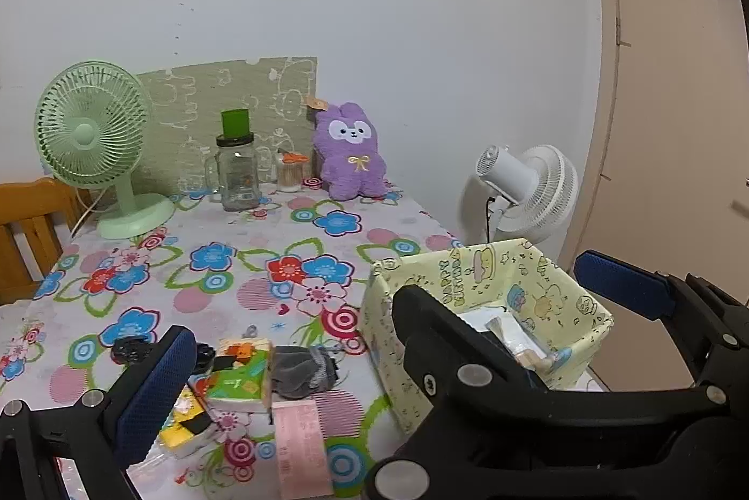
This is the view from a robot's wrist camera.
(1) If the gripper picked up the purple plush toy, would it bring it closer to the camera or farther from the camera to place it at the green fan?
Solution: Closer.
(2) Taking the green fan as reference, does the flowered cloth seen at 284,267 lie to the right or left of it in the picture?
Solution: Right.
(3) Imagine someone sliding the green fan over to the purple plush toy. Right or left, in the image?
Solution: Right.
(4) I need the image direction: is the flowered cloth seen at 284,267 up or down from the purple plush toy in this shot?
Solution: Down.
(5) Do you think the purple plush toy is too wide for the gripper fingers if they open to 7 inches?
Solution: No.
(6) I need the image direction: is the green fan up or down from the flowered cloth seen at 284,267 in this shot?
Solution: Up.
